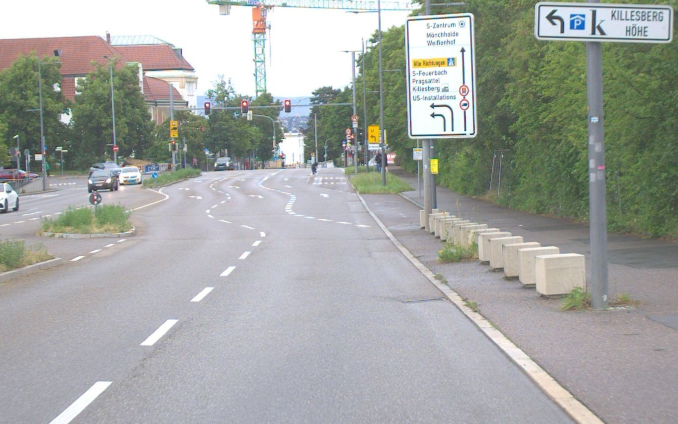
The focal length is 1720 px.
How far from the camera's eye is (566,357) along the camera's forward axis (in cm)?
1454

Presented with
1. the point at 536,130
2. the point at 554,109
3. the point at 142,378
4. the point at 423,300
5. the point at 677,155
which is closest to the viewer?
the point at 142,378

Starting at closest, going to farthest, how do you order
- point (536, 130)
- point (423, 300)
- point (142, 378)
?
point (142, 378)
point (423, 300)
point (536, 130)

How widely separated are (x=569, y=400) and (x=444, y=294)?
35.9 ft

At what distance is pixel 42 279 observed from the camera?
87.9ft

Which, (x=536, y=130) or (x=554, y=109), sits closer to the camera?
(x=554, y=109)

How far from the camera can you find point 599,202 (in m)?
43.8

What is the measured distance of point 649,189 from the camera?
33.3 meters

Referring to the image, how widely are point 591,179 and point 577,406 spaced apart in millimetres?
33210

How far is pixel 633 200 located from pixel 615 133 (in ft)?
7.58

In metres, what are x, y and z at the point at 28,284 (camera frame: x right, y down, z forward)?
(-4.60, 1.07, 25.46)

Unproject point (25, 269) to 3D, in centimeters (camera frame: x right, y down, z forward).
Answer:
(-500, 91, 2734)

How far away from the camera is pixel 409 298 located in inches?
903

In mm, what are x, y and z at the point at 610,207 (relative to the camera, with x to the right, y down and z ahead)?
(6760, -112, 42753)

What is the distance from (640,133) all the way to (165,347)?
17.9 meters

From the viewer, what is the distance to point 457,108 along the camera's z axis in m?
44.0

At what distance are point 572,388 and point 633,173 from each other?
85.6ft

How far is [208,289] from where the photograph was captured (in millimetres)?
23855

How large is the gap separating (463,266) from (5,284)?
7691 millimetres

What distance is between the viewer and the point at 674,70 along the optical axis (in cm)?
3086

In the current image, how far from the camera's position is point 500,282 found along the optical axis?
2402cm
